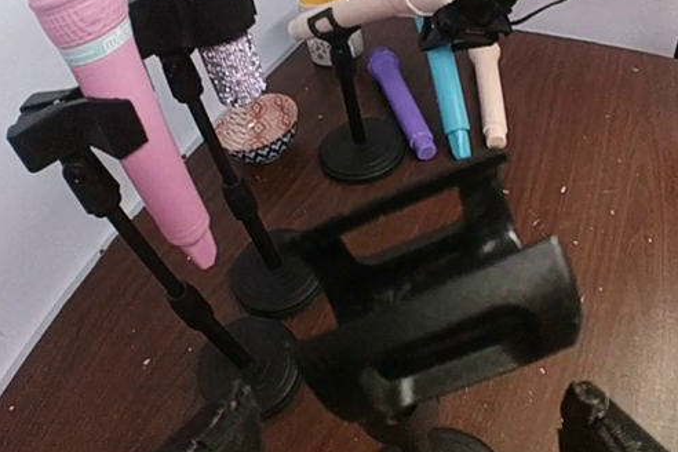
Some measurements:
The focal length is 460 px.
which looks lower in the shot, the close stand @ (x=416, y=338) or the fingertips The fingertips
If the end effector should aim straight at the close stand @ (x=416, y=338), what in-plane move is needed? Right by 1 mm / up by 32 mm
